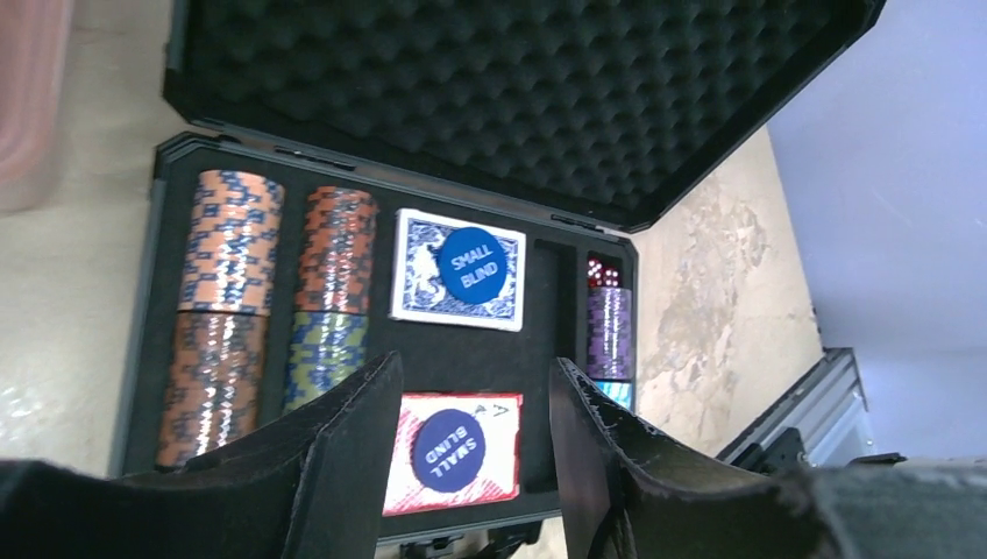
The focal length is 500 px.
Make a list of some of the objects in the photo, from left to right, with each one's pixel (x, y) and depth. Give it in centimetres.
- blue playing card deck: [419, 294]; 29.4 cm
- purple poker chip: [448, 450]; 28.9 cm
- blue small blind button: [473, 267]; 31.2 cm
- black poker chip case: [565, 126]; 30.3 cm

